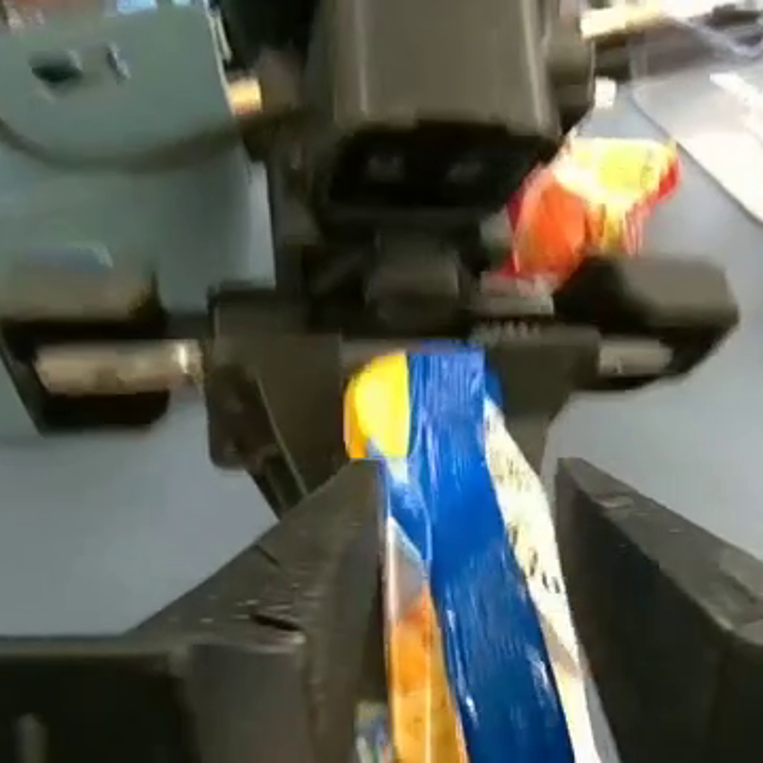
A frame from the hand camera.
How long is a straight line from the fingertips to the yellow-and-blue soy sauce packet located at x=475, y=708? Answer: 32 millimeters
